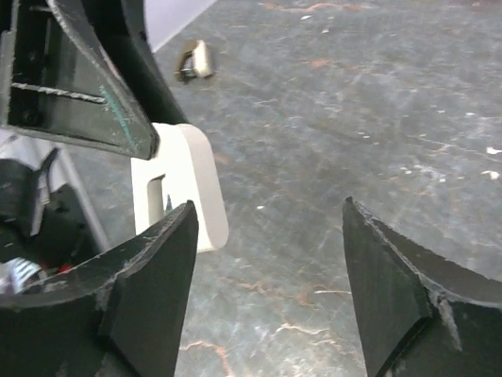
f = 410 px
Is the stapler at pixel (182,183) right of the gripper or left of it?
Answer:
left
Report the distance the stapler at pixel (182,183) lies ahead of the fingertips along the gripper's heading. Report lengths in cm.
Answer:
3.2
